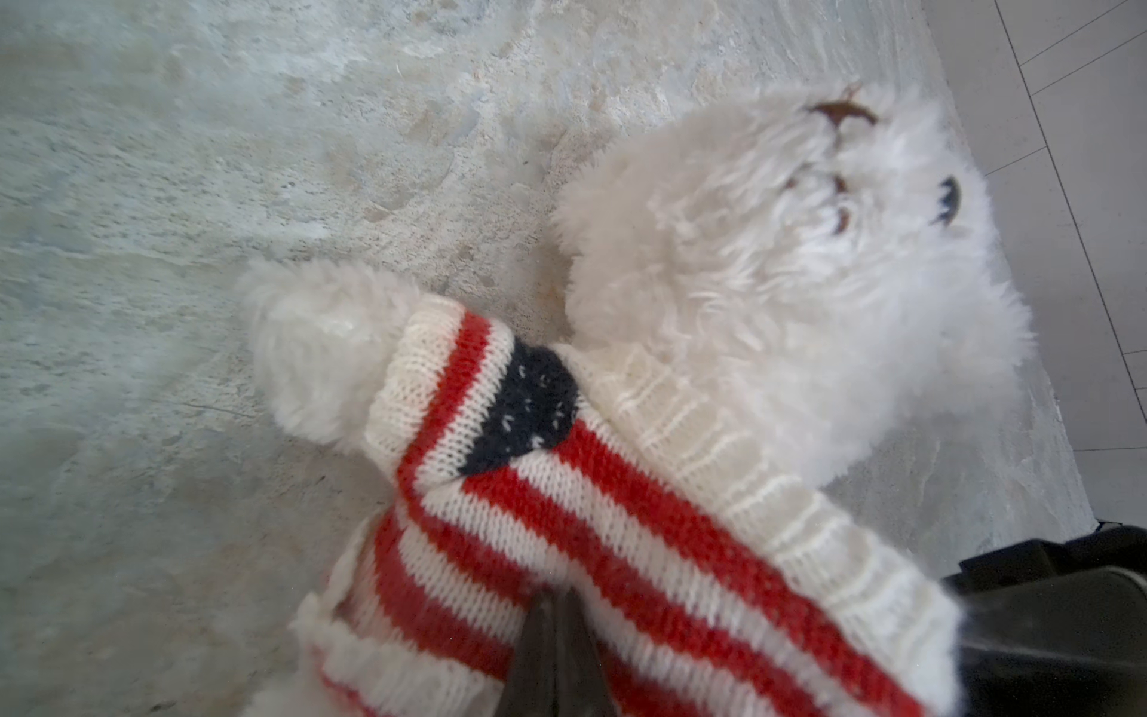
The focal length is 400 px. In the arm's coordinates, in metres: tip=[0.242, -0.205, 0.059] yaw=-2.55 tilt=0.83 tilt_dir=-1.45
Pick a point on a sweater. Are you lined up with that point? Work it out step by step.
Sweater: pixel (571, 471)
Where the gripper would land if lowered straight down: (549, 613)
Gap right in the image: about -0.002 m
Gap up in the image: about 0.030 m
Image right, in the arm's axes = (cos(yaw), sin(yaw)) = (cos(-2.55), sin(-2.55)) = (-0.830, -0.558)
Image up, in the arm's axes = (-sin(yaw), cos(yaw)) = (0.558, -0.830)
Move = gap right * image right + gap up * image up = -0.002 * (-0.830, -0.558) + 0.030 * (0.558, -0.830) = (0.018, -0.024) m
Target = tip + move = (0.242, -0.205) + (0.018, -0.024) = (0.260, -0.229) m
Length of the move = sqrt(0.018^2 + (-0.024)^2) = 0.030 m
Lined up (within 0.02 m)? 0.030 >= 0.02, so no
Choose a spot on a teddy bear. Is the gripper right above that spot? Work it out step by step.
Teddy bear: pixel (790, 305)
Where the gripper would land if lowered straight down: (549, 613)
Gap right in the image: about 0.048 m
Gap up in the image: about 0.068 m
Image right, in the arm's axes = (cos(yaw), sin(yaw)) = (cos(-2.55), sin(-2.55)) = (-0.830, -0.558)
Image up, in the arm's axes = (-sin(yaw), cos(yaw)) = (0.558, -0.830)
Move = gap right * image right + gap up * image up = 0.048 * (-0.830, -0.558) + 0.068 * (0.558, -0.830) = (-0.002, -0.083) m
Target = tip + move = (0.242, -0.205) + (-0.002, -0.083) = (0.240, -0.288) m
Length of the move = sqrt((-0.002)^2 + (-0.083)^2) = 0.083 m
Lined up (within 0.02 m)? 0.083 >= 0.02, so no
